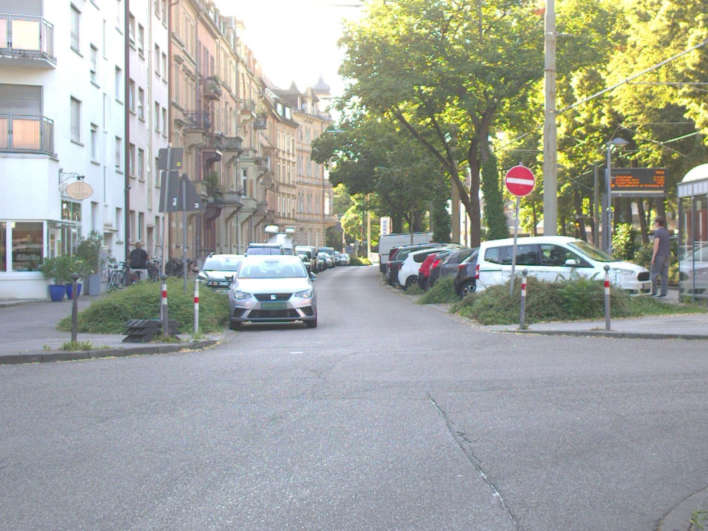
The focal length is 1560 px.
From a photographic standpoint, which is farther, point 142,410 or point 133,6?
point 133,6

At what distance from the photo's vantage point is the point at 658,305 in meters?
31.6

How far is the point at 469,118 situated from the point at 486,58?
39.1ft

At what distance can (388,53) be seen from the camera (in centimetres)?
5155

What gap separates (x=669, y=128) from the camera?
73.5 meters

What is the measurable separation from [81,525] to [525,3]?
45.6 m

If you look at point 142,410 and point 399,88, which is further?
point 399,88

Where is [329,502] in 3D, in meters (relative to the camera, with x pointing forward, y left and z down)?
(8.88, 0.14, 1.34)

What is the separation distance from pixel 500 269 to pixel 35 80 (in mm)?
17451

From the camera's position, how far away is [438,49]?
5119 centimetres

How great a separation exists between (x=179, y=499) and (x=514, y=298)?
20891 millimetres

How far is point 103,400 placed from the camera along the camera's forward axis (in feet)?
48.8

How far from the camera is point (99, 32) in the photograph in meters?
52.9

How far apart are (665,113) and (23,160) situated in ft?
99.5

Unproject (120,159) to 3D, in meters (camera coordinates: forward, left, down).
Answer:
(59.39, 8.87, -4.01)

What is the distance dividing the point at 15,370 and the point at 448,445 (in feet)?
29.2

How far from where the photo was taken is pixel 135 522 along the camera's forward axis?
8.20m

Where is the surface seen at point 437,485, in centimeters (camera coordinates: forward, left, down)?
(950, -51, 132)

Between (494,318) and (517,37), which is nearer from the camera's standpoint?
(494,318)

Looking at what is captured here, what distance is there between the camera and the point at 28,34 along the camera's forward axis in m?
46.8

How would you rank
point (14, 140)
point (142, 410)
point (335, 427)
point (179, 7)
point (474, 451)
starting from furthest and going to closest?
point (179, 7)
point (14, 140)
point (142, 410)
point (335, 427)
point (474, 451)

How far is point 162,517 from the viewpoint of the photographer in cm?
834

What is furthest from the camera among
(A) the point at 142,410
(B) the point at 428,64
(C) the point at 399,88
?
(B) the point at 428,64
